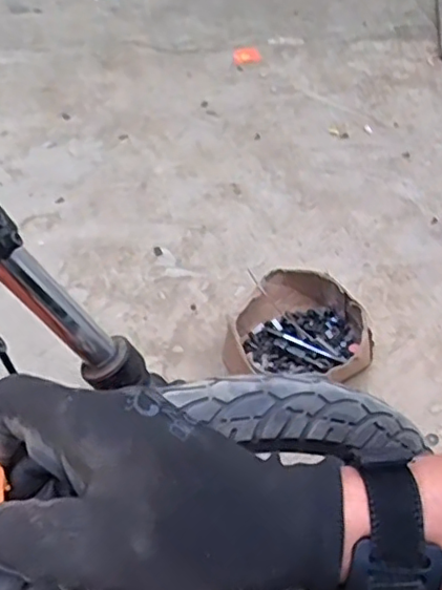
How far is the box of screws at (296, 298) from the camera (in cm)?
91.1
